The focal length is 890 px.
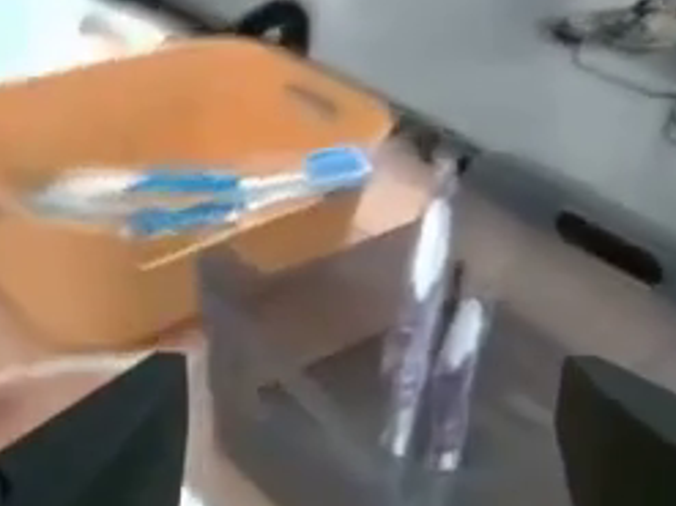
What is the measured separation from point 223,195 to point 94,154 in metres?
0.100

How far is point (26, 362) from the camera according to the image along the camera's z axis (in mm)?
385

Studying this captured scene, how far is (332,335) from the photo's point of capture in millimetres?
412

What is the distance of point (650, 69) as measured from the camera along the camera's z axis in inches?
131.37

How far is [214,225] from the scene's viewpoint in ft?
1.434

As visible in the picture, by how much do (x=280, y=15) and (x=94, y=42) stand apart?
19.8 cm

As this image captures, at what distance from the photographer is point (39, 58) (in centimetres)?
58.7

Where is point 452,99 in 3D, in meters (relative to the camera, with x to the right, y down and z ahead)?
(0.368, -0.500, 2.907)

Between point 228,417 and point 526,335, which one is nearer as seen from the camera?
point 228,417

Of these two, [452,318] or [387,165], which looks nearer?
[452,318]

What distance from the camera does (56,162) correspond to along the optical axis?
470 mm

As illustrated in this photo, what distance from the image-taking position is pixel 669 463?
82mm

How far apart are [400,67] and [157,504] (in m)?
3.096

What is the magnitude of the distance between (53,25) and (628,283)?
1.308ft

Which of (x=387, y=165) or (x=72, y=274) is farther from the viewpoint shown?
(x=387, y=165)

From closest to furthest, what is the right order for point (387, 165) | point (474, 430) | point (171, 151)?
point (474, 430), point (171, 151), point (387, 165)

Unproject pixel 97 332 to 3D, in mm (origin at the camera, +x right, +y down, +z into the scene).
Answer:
(-106, 35, 384)

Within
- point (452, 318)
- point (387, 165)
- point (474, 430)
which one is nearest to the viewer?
point (474, 430)

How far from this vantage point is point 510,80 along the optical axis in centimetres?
311.4

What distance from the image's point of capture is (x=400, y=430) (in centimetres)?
35.5

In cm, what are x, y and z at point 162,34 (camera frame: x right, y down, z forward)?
(-10.8, -13.4, 53.5)

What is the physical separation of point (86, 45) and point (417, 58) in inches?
106.09
